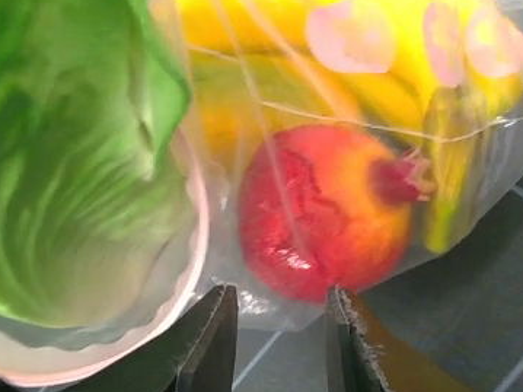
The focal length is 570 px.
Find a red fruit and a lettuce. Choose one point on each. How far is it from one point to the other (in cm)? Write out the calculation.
Red fruit: pixel (327, 196), depth ≈ 18.2 cm
Lettuce: pixel (3, 91), depth ≈ 8.4 cm
Difference across the image ≈ 5.5 cm
Depth difference = 18.2 - 8.4 = 9.8 cm
Straight-line distance = √(difference across the image² + depth difference²) = √(5.5² + 9.8²) = 11.2 cm
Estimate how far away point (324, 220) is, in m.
0.183
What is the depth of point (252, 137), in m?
0.181
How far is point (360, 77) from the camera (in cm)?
18.6
